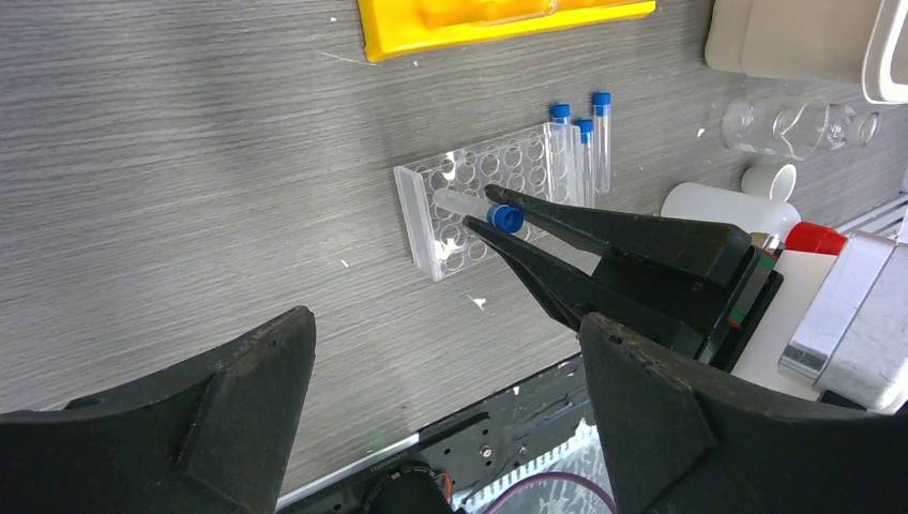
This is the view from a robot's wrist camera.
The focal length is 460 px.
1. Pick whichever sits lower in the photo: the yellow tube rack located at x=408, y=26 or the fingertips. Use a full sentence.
In the photo, the fingertips appear lower than the yellow tube rack located at x=408, y=26.
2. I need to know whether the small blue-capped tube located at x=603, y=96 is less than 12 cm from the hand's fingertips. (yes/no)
no
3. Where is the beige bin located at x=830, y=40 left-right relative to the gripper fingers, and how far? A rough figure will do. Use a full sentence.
The left/right displacement of the beige bin located at x=830, y=40 relative to the tool tip is 26 cm to the right.
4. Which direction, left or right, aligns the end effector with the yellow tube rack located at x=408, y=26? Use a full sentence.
In the photo, the yellow tube rack located at x=408, y=26 is found to the left of the gripper.
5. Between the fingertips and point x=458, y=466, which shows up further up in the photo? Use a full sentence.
In the photo, the fingertips appear further up.
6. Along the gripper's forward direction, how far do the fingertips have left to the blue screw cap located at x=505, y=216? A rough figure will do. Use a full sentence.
Along where the gripper points, the separation between its tips and the blue screw cap located at x=505, y=216 is 8 cm.
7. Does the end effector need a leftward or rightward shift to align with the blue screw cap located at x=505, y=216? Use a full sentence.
With the gripper as reference, the blue screw cap located at x=505, y=216 sits to the right.
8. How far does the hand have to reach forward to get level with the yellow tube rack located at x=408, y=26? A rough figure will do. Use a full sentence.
The gripper's remaining advance to be level with the yellow tube rack located at x=408, y=26 is 20 cm.
